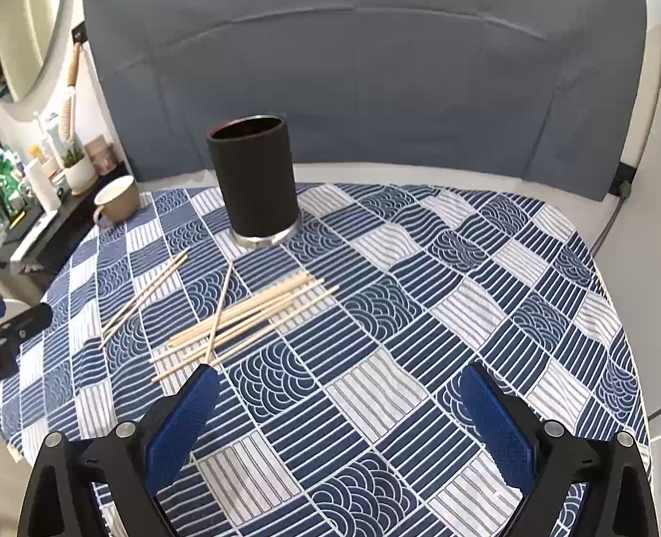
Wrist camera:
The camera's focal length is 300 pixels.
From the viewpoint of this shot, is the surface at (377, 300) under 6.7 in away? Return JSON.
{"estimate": false}

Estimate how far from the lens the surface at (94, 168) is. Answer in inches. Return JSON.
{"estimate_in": 21.0}

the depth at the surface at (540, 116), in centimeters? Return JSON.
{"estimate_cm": 40.3}

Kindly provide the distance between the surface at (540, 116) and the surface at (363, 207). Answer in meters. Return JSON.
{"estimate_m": 0.393}

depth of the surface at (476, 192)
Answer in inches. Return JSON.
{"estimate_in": 18.2}

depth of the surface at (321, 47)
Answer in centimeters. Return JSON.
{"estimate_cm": 39.8}

